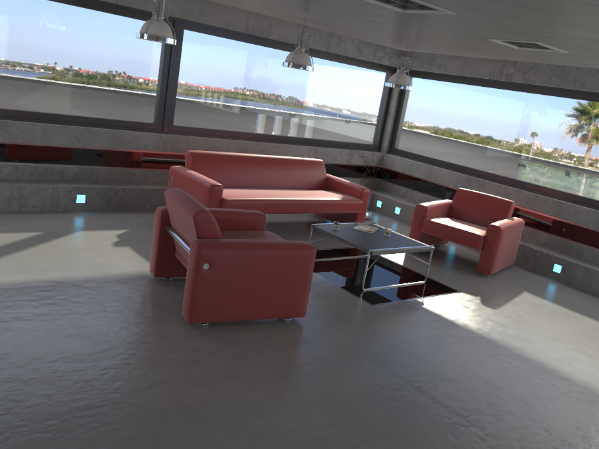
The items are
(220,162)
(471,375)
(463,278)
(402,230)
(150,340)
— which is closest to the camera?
(150,340)

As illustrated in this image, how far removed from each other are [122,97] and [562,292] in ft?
19.7

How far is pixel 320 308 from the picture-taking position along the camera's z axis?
535 cm

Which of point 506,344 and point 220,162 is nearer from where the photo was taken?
point 506,344

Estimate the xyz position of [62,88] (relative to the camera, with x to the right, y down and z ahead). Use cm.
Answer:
(-282, -162, 711)

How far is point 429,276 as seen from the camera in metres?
6.90

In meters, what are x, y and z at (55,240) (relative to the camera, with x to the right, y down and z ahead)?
(-2.45, 0.16, 5.99)

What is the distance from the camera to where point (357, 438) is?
343 centimetres

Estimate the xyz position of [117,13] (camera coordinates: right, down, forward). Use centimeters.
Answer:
(-219, -255, 720)

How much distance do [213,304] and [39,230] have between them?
8.86 ft

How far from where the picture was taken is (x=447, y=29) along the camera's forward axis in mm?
5538

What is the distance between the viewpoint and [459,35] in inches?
231

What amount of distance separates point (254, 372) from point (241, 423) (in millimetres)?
621

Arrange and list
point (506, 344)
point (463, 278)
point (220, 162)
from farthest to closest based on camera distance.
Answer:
point (220, 162) → point (463, 278) → point (506, 344)

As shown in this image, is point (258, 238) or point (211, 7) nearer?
point (258, 238)

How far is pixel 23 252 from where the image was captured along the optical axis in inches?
217

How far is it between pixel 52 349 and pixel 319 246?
13.3 feet

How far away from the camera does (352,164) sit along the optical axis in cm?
1022

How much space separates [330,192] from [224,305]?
408 cm

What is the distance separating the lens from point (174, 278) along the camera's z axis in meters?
5.50

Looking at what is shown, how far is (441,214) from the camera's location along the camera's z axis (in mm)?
8087

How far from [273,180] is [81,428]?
5.34 m
